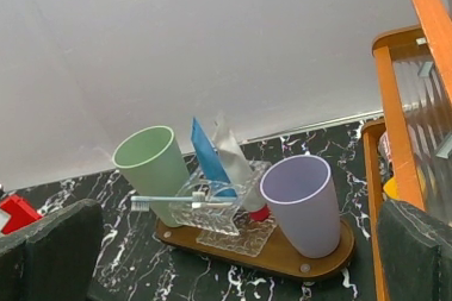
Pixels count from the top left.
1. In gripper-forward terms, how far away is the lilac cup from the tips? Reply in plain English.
23.3 centimeters from the fingertips.
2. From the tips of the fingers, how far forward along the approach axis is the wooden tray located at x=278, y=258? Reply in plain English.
18.1 centimeters in the pointing direction.
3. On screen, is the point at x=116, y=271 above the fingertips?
No.
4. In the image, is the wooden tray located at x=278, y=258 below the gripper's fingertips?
Yes.
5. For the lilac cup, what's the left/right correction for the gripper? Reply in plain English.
From here, 4.9 centimeters to the right.
